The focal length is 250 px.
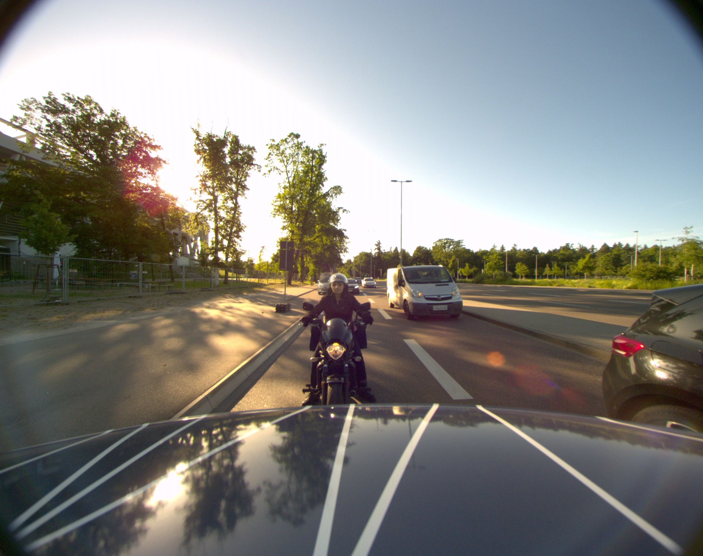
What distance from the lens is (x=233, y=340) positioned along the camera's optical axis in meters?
6.07

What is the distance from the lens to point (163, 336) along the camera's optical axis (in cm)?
637

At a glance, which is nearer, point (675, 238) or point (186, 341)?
point (186, 341)

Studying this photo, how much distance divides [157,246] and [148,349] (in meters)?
24.9

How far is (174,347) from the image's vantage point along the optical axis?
542 centimetres

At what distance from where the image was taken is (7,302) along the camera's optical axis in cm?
1138

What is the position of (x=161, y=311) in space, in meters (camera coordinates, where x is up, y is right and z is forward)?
(-1.28, -7.97, 10.28)

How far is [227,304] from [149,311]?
3421 mm

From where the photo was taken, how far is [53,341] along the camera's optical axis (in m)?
5.69

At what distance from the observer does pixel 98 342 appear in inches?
223

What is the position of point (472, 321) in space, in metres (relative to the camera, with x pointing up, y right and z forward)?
(-1.43, 4.24, 8.72)

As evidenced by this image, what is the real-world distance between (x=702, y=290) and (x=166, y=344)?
31.7 m

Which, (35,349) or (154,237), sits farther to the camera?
(154,237)

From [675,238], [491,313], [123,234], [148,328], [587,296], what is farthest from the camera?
[675,238]

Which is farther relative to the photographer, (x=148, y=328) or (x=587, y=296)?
(x=587, y=296)

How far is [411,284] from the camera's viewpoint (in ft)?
29.8

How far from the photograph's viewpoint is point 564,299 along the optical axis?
50.5 feet

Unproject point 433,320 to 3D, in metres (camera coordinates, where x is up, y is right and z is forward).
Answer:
(-1.47, 2.95, 9.10)

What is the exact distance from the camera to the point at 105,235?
2366 cm

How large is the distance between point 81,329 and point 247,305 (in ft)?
21.3

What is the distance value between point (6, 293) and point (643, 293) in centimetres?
4216

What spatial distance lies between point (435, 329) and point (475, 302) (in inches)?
333

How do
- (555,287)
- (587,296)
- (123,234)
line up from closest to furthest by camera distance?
(587,296) → (123,234) → (555,287)
